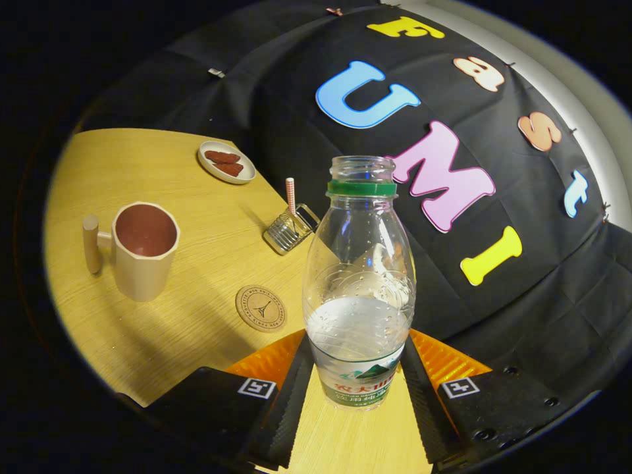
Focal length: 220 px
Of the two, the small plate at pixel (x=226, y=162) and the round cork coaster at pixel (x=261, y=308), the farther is the small plate.
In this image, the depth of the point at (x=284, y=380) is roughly 7.7 centimetres.
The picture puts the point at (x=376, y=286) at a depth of 8.9 centimetres.
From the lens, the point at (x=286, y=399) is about 6.2 centimetres away.
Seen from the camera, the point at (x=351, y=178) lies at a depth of 9.1 centimetres.
